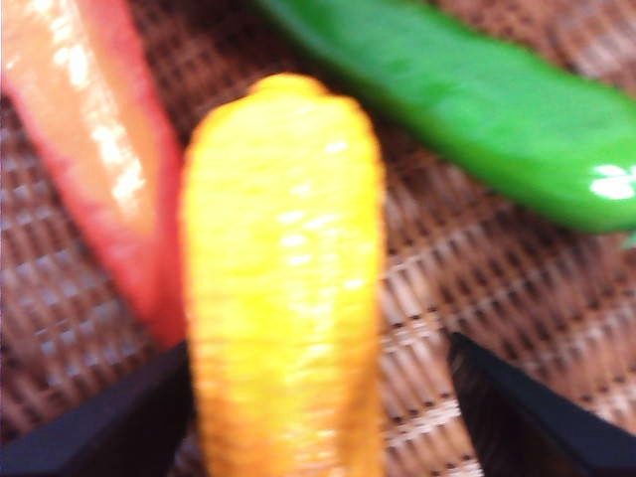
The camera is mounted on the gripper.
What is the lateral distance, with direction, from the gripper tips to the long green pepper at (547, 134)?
About 1.9 in to the right, I think.
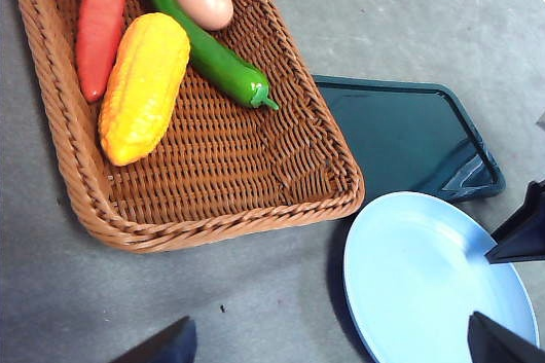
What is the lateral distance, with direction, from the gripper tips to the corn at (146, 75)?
About 5.0 in to the left, I think.
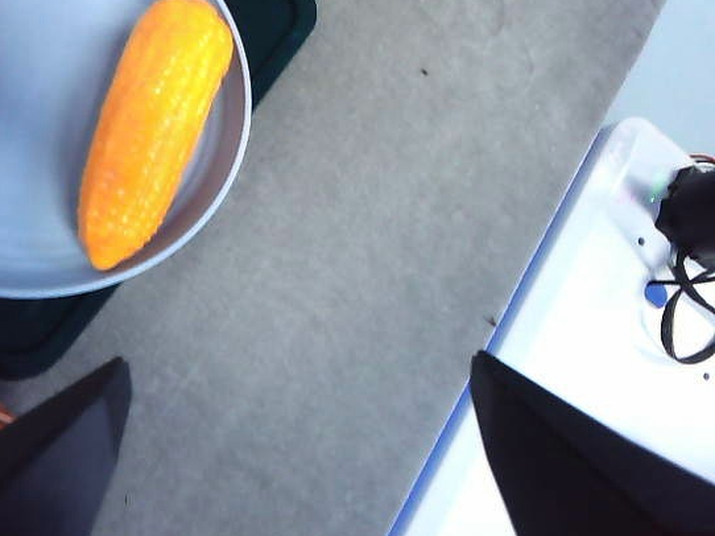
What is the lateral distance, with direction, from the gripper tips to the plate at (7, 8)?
About 6.0 in to the left, I think.
